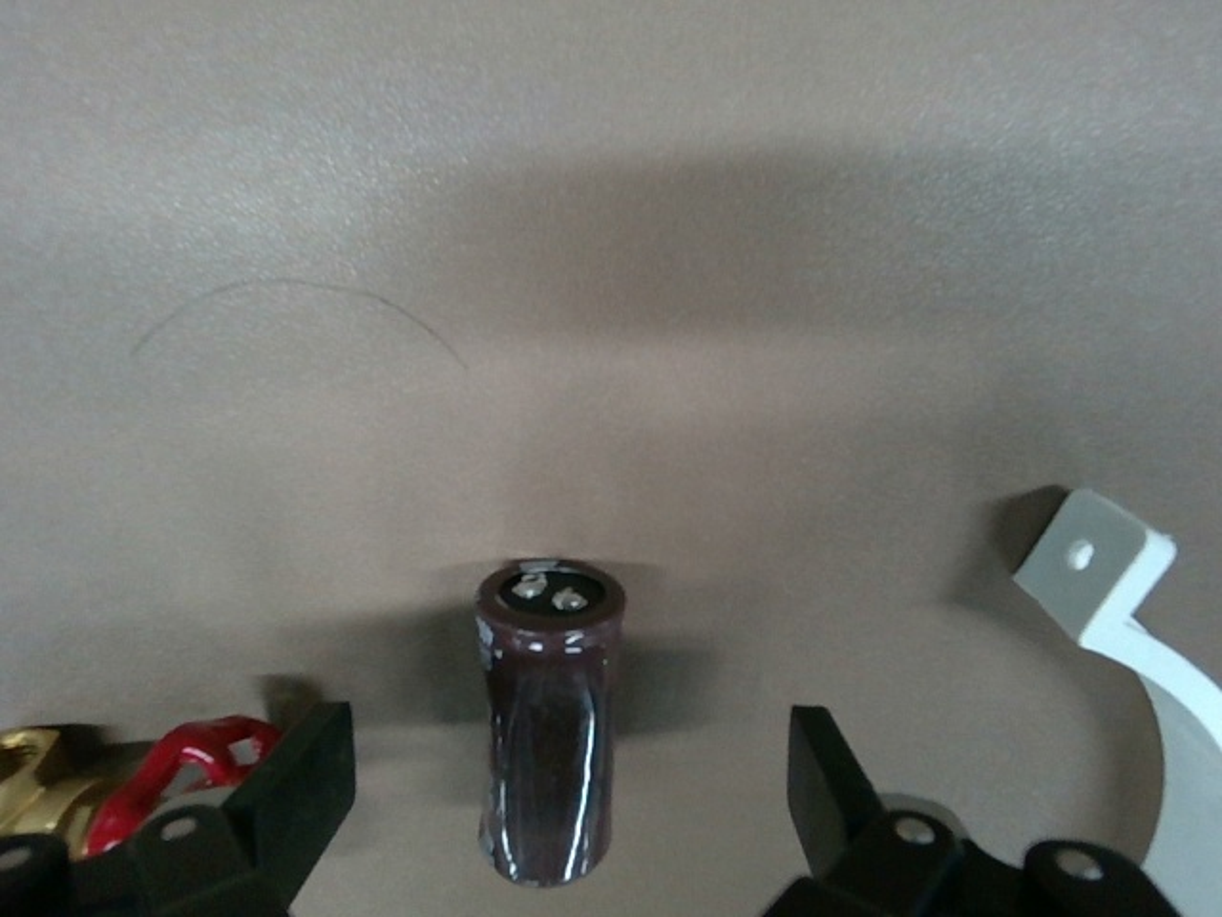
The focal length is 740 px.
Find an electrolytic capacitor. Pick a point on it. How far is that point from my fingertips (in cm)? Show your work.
Where the fingertips would meet: at (570, 746), depth ~ 16.4 cm
Electrolytic capacitor: at (550, 726), depth ~ 14.3 cm
Forward = object depth - fingertip depth = 14.3 - 16.4 = -2.1 cm
Right of the fingertips ~ -0.2 cm
Down from the fingertips ~ -1.2 cm
Total distance = sqrt(forward**2 + right**2 + down**2) = sqrt((-2.1)**2 + (-0.2)**2 + (-1.2)**2) = 2.4 cm
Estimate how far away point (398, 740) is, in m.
0.173
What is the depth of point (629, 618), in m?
0.166
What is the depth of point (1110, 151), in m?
0.138
